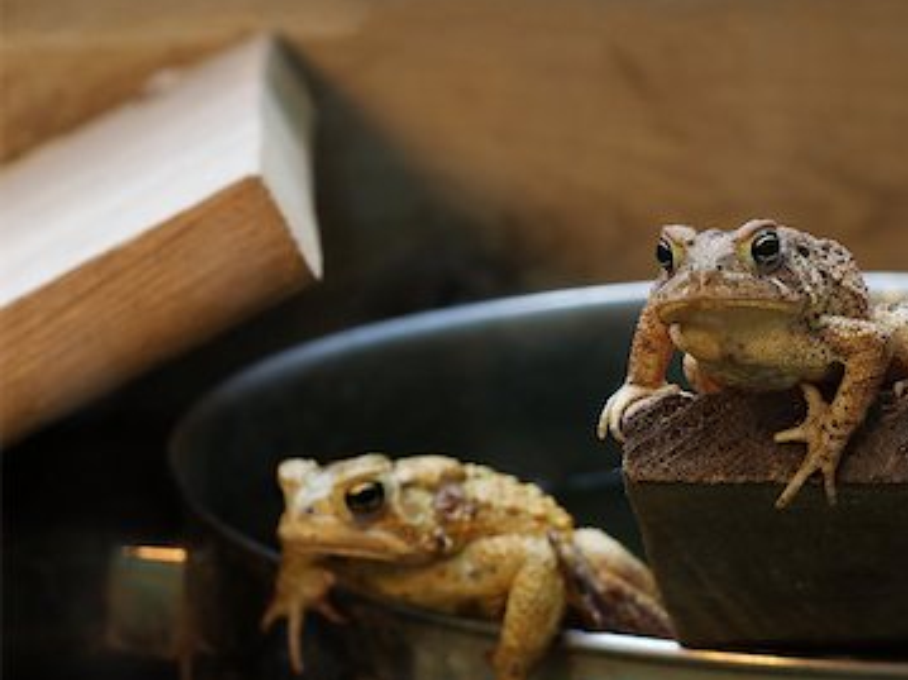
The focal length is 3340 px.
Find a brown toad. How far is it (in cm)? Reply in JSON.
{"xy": [451, 557], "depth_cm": 58.5}
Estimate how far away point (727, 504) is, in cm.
49.6
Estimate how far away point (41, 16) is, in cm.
71.5
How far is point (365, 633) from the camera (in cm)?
55.1
